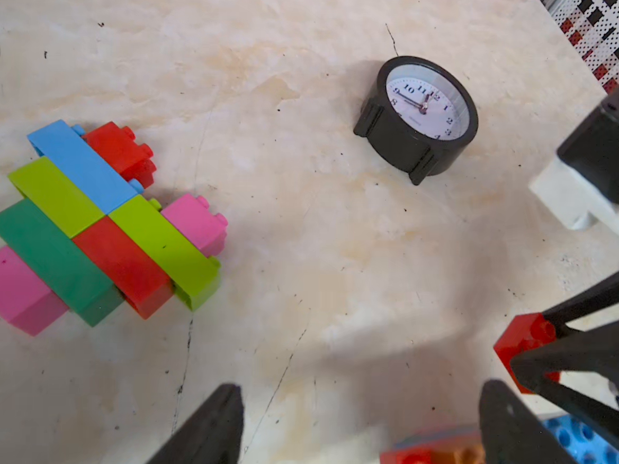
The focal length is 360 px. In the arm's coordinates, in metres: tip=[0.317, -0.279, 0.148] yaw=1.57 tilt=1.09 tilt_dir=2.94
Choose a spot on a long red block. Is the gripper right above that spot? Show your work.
Long red block: at (529, 333)
Going straight down, the gripper lands at: (275, 427)
Error right in the image ≈ 0.131 m
Error up in the image ≈ 0.043 m
Image right, in the arm's axes = (cos(yaw), sin(yaw)) = (cos(1.57), sin(1.57)) = (0.001, 1.000)
Image up, in the arm's axes = (-sin(yaw), cos(yaw)) = (-1.000, 0.001)
Move = error right · image right + error up · image up = 0.131 · (0.001, 1.000) + 0.043 · (-1.000, 0.001) = (-0.043, 0.131) m
New position = tip + move = (0.317, -0.279) + (-0.043, 0.131) = (0.274, -0.148) m
Length of the move = √((-0.043)² + 0.131²) = 0.138 m
Lined up (within 0.02 m)? 0.138 ≥ 0.02, so no
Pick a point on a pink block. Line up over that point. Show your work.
Pink block: at (17, 293)
Going straight down, the gripper lands at: (275, 427)
Error right in the image ≈ -0.131 m
Error up in the image ≈ 0.048 m
Image right, in the arm's axes = (cos(yaw), sin(yaw)) = (cos(1.57), sin(1.57)) = (0.001, 1.000)
Image up, in the arm's axes = (-sin(yaw), cos(yaw)) = (-1.000, 0.001)
Move = error right · image right + error up · image up = -0.131 · (0.001, 1.000) + 0.048 · (-1.000, 0.001) = (-0.048, -0.131) m
New position = tip + move = (0.317, -0.279) + (-0.048, -0.131) = (0.269, -0.410) m
Length of the move = √((-0.048)² + (-0.131)²) = 0.140 m
Lined up before moving (within 0.02 m)? 0.140 ≥ 0.02, so no
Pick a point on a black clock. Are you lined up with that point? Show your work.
Black clock: at (419, 115)
Going straight down, the gripper lands at: (275, 427)
Error right in the image ≈ 0.099 m
Error up in the image ≈ 0.233 m
Image right, in the arm's axes = (cos(yaw), sin(yaw)) = (cos(1.57), sin(1.57)) = (0.001, 1.000)
Image up, in the arm's axes = (-sin(yaw), cos(yaw)) = (-1.000, 0.001)
Move = error right · image right + error up · image up = 0.099 · (0.001, 1.000) + 0.233 · (-1.000, 0.001) = (-0.233, 0.099) m
New position = tip + move = (0.317, -0.279) + (-0.233, 0.099) = (0.084, -0.180) m
Length of the move = √((-0.233)² + 0.099²) = 0.253 m
Lined up (within 0.02 m)? 0.253 ≥ 0.02, so no
